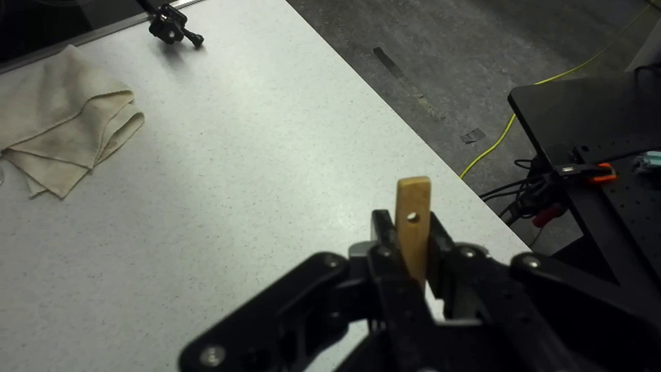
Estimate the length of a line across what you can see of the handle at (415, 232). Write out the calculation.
True span: about 1.3 cm
Edge pixels: (396, 232), (429, 233)
Apparent span = sqrt((429 - 396)^2 + (233 - 232)^2) = 33 px
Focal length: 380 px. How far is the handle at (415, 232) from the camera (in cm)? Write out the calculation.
Depth = focal length * true span / apparent span = 380 * 1.3 / 33 = 15.0 cm
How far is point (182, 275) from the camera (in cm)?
37.3
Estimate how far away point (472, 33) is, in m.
1.897
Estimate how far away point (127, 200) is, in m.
0.409
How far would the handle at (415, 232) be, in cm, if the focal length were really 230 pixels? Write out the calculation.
Depth = focal length * true span / apparent span = 230 * 1.3 / 33 = 9.1 cm
